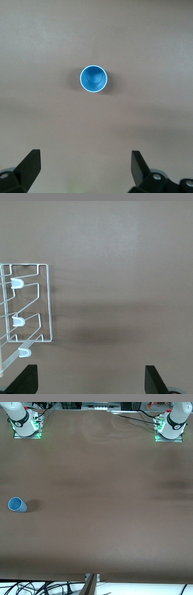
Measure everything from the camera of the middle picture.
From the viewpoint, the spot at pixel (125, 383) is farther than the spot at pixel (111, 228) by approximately 3 inches.
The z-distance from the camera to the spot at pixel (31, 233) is 20 inches.
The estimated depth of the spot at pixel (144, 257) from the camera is 19 inches.
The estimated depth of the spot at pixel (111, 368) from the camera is 22 inches.
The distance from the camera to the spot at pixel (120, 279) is 20 inches.
